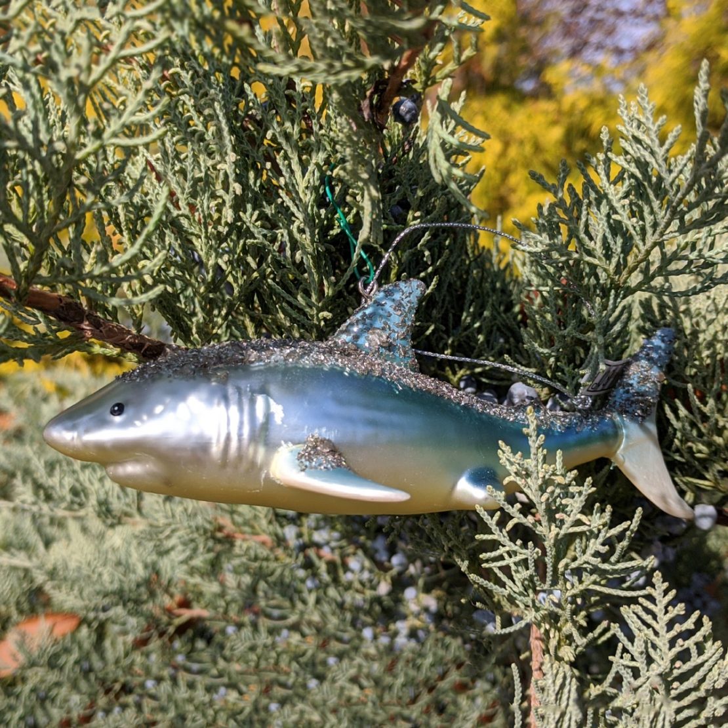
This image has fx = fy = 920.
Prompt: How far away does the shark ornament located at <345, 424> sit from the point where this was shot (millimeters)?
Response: around 181 millimeters

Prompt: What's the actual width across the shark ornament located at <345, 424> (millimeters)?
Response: around 41 millimeters

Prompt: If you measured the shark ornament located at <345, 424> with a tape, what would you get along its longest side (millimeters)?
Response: around 120 millimeters

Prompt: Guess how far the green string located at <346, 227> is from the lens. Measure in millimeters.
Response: around 208 millimeters

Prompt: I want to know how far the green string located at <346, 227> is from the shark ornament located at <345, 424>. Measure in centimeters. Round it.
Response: around 5 centimeters

